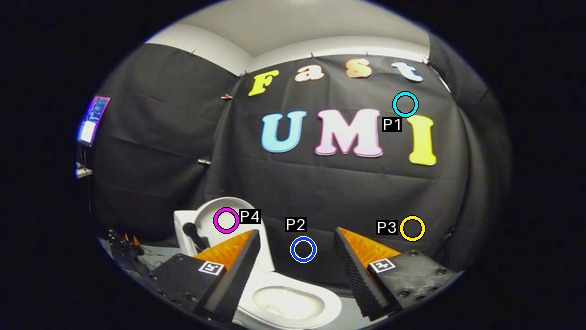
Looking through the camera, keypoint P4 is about 18.2 inches away.
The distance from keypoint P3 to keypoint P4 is 32.4 inches.
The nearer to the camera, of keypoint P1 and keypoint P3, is keypoint P3.
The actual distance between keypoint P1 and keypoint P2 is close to 44.1 inches.
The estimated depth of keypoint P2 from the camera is 28.9 inches.
